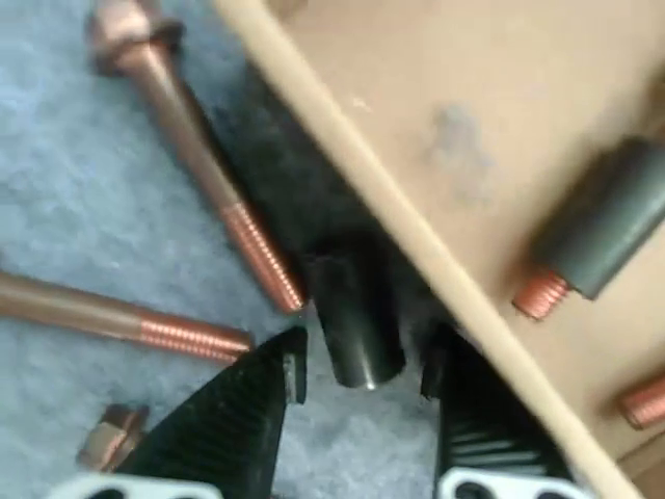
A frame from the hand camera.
* **pixel of the copper-coloured hex-head bolt:** (198, 172)
* **the smooth black cylindrical sleeve near (358, 317) grip opening:** 2cm
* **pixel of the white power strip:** no white power strip in this image
